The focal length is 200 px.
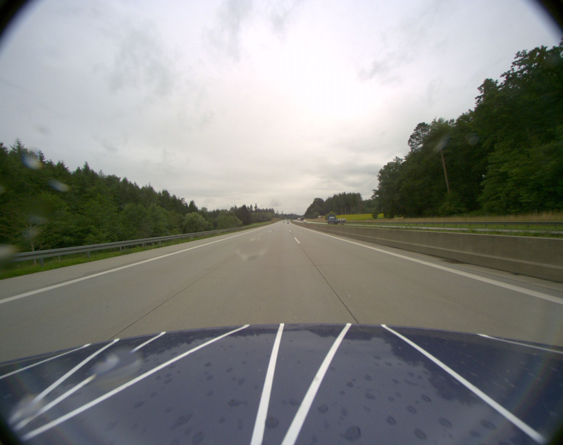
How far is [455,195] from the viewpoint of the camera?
5429 centimetres

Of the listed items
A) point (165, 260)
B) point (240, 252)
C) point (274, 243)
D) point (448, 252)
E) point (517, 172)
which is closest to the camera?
point (448, 252)

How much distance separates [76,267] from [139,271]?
3822 mm

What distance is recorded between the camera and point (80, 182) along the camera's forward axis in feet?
188

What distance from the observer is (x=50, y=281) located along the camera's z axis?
661cm

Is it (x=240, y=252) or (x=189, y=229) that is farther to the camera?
(x=189, y=229)

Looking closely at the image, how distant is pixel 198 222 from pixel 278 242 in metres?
62.5

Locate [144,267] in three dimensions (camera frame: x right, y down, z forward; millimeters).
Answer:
(-5765, 1791, 8276)

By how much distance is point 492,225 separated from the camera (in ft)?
83.4

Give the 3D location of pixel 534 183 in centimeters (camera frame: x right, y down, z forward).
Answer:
(3594, -594, 2820)

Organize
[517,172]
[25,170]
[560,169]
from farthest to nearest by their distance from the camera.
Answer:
[25,170], [517,172], [560,169]

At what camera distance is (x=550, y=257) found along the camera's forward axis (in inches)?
180

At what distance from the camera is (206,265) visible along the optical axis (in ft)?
26.8

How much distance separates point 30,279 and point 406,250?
15.3 m

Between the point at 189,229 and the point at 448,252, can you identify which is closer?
the point at 448,252

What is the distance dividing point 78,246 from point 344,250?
45.4 meters

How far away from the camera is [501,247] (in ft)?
18.3

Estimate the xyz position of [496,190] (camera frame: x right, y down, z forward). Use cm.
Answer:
(3679, -593, 3404)

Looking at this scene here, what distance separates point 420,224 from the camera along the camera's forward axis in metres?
39.0

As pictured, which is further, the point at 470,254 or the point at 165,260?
the point at 165,260

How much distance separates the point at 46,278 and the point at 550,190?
48792mm

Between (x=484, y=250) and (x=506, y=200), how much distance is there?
3901 cm

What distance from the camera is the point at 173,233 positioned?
6132 cm
